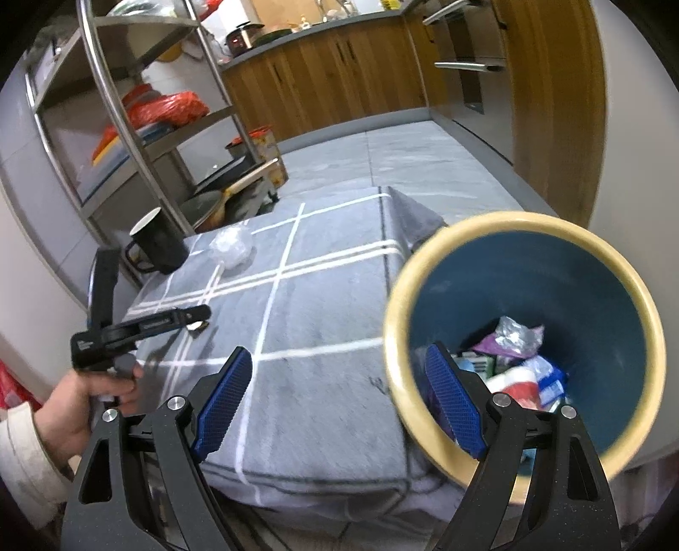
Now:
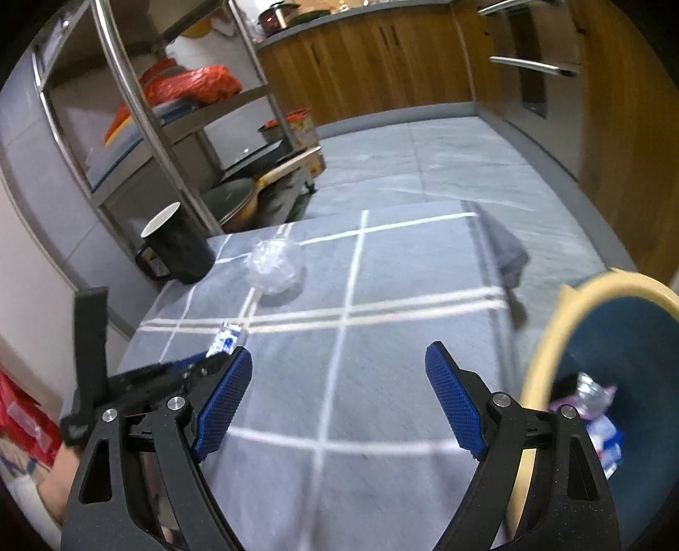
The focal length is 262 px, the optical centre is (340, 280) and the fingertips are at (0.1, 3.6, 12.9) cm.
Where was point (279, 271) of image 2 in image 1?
[235, 248]
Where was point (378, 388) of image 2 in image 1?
[298, 314]
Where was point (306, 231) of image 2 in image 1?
[258, 223]
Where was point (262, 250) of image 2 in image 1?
[222, 233]
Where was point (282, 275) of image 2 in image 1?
[237, 251]
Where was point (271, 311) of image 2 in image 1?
[229, 279]
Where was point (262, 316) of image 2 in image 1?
[222, 284]
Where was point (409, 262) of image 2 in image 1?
[330, 232]
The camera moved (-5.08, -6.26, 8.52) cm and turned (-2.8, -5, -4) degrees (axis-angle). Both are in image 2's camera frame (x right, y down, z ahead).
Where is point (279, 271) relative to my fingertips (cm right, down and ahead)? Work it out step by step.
Same point in image 1: (235, 248)
Lens distortion: too large to triangulate
Depth ≈ 27.2 cm
Right of the camera = (x - centre x) × depth / focal length = (279 - 340) × 27.2 / 262 = -6.3 cm
Down from the camera = (y - centre y) × depth / focal length = (271 - 280) × 27.2 / 262 = -0.9 cm
From the fingertips = (right, down, depth) - fingertips = (-6.3, -0.9, 27.2) - (0.1, 3.6, 12.9) = (-6.4, -4.5, 14.3) cm
Between the fingers? no
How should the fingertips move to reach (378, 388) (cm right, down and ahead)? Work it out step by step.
Same point in image 1: (298, 314)
Lens distortion: too large to triangulate
Depth ≈ 18.5 cm
Right of the camera ≈ 2.9 cm
Down from the camera ≈ 8.3 cm
From the fingertips = (right, down, depth) - fingertips = (2.9, 8.3, 18.5) - (0.1, 3.6, 12.9) = (2.8, 4.7, 5.6) cm
Between the fingers? no
